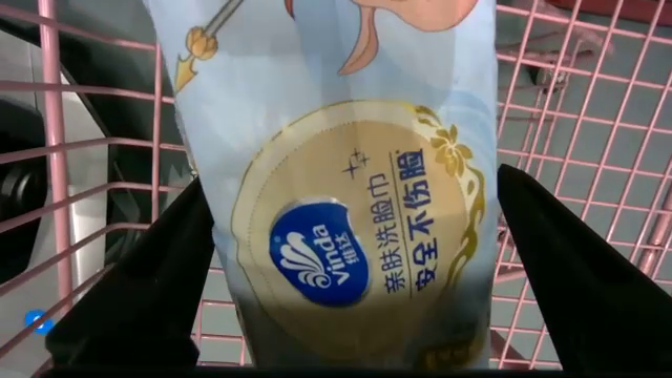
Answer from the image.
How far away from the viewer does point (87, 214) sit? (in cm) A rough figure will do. Looks like 57cm.
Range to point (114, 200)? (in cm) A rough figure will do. Roughly 60cm.
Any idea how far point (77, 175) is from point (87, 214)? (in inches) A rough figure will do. 3in
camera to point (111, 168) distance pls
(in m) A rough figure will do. It's about 0.57m away.
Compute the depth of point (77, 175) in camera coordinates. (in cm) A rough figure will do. 55cm or so.
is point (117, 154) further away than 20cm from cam Yep.
